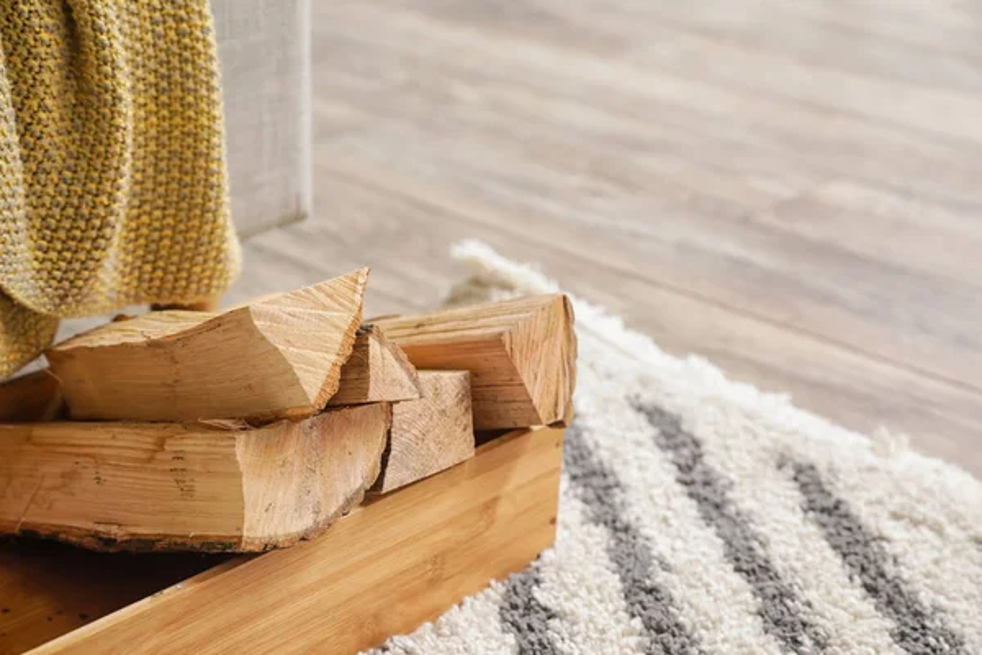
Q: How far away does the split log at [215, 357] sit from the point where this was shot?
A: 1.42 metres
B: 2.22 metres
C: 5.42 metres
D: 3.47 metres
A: A
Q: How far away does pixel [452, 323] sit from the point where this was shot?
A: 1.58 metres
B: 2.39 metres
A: A
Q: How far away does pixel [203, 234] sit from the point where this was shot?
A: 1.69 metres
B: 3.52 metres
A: A
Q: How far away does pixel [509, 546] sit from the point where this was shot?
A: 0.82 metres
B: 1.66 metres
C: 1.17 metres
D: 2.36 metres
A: B
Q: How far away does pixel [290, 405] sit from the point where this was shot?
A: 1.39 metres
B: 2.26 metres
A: A
